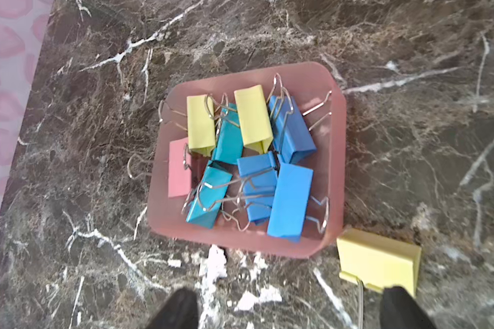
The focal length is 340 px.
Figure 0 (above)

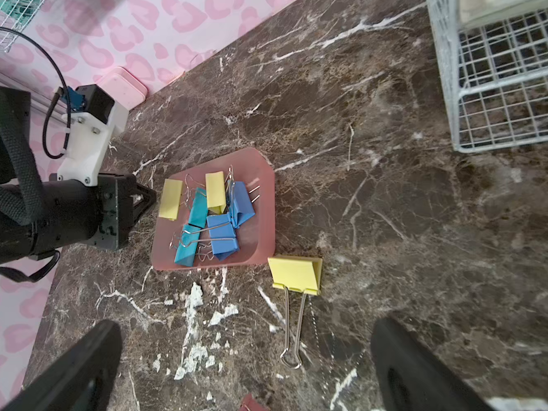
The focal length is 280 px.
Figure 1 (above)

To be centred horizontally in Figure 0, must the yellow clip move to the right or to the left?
Left.
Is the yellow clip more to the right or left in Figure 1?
Left.
